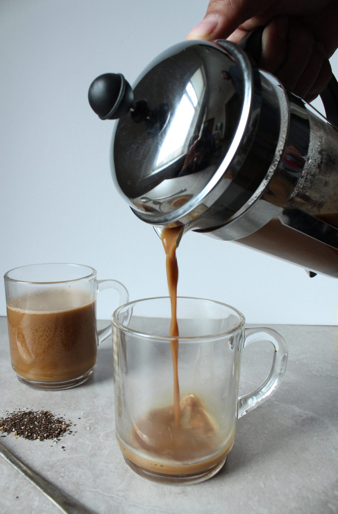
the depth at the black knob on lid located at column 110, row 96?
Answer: approx. 0.314 meters
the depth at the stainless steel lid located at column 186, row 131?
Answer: approx. 0.319 meters
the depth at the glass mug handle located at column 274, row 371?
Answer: approx. 0.385 meters
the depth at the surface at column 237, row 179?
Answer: approx. 0.329 meters
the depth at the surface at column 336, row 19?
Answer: approx. 0.449 meters
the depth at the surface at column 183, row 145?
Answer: approx. 0.320 meters
